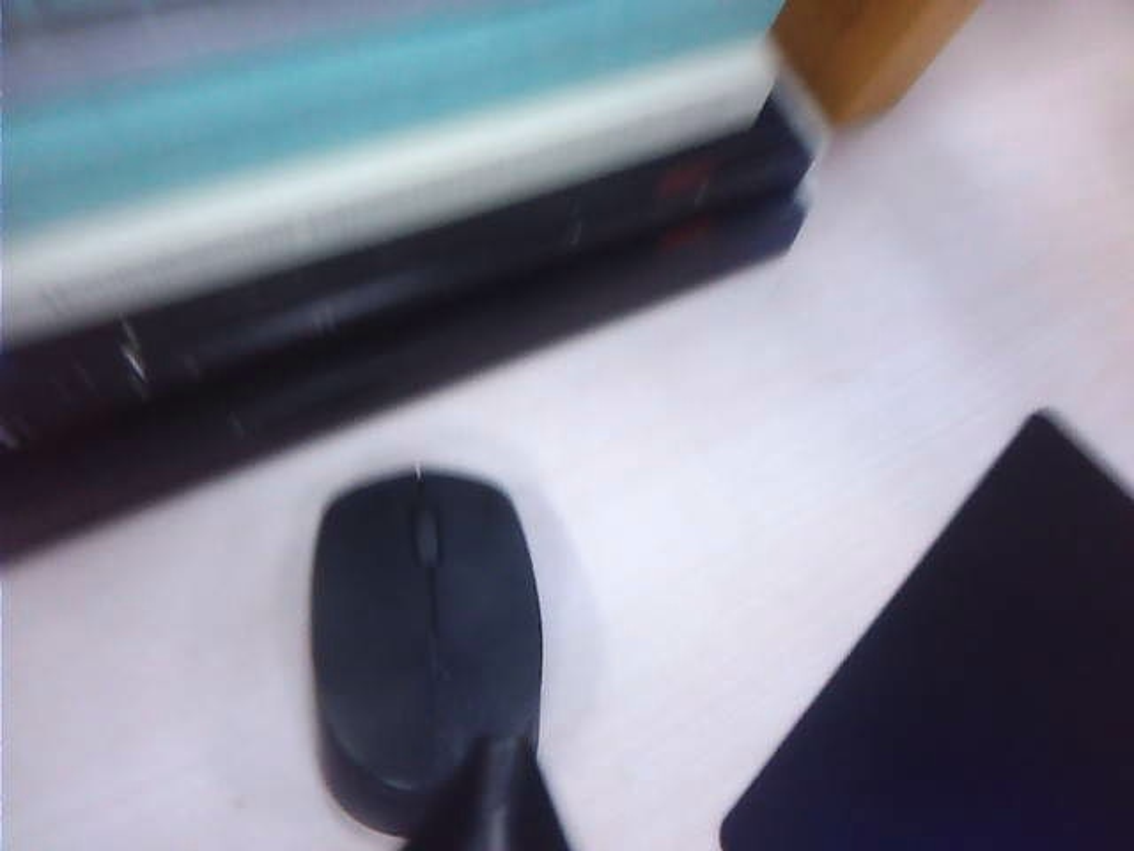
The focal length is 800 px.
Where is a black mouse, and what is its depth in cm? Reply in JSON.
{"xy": [427, 646], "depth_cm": 20.3}
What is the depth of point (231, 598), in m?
0.224
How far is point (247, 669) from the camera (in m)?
0.219
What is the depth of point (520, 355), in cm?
27.3
